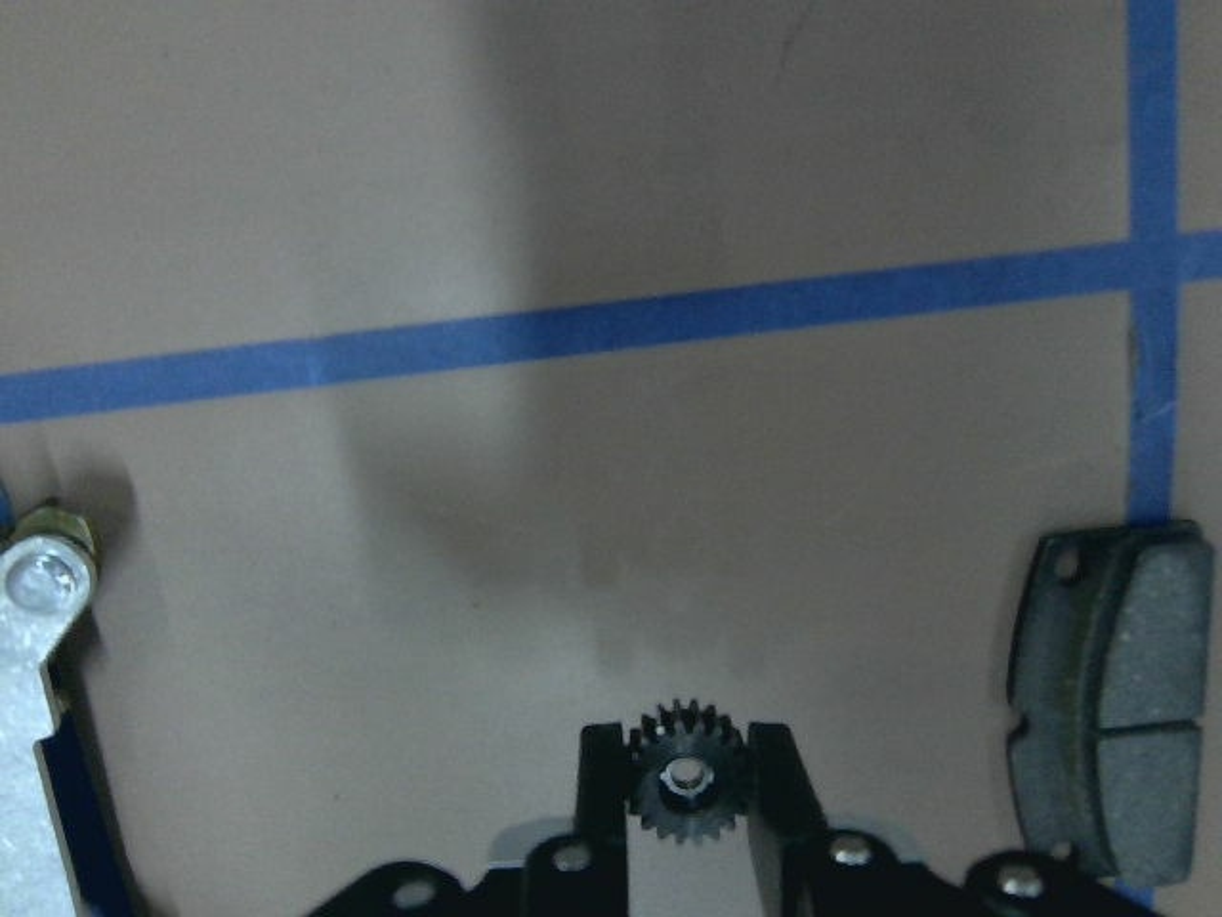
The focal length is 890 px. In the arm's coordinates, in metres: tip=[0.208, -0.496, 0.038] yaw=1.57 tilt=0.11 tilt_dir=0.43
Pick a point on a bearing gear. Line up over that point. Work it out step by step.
Bearing gear: pixel (690, 753)
Going straight down, the gripper lands at: (684, 779)
Error right in the image ≈ 0.000 m
Error up in the image ≈ 0.009 m
Image right, in the arm's axes = (cos(yaw), sin(yaw)) = (cos(1.57), sin(1.57)) = (0.001, 1.000)
Image up, in the arm's axes = (-sin(yaw), cos(yaw)) = (-1.000, 0.001)
Move = error right × image right + error up × image up = 0.000 × (0.001, 1.000) + 0.009 × (-1.000, 0.001) = (-0.009, 0.000) m
Target = tip + move = (0.208, -0.496) + (-0.009, 0.000) = (0.199, -0.496) m
Length of the move = √((-0.009)² + 0.000²) = 0.009 m
Already lined up (within 0.02 m)? 0.009 < 0.02, so yes
